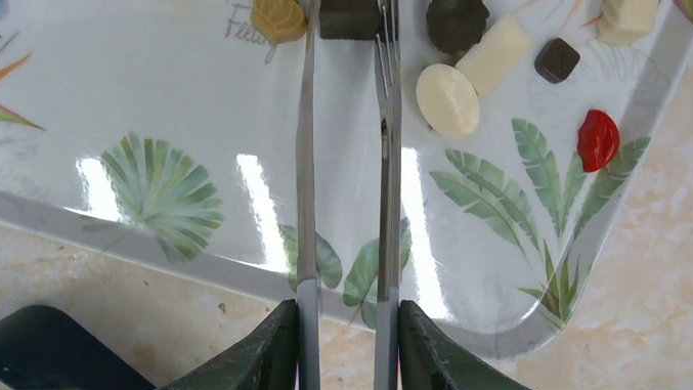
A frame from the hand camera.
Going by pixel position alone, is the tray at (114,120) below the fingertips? no
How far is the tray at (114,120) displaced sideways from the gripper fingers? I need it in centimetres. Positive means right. -12.2
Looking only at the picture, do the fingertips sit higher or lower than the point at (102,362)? higher
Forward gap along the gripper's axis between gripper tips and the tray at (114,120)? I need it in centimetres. 11.3
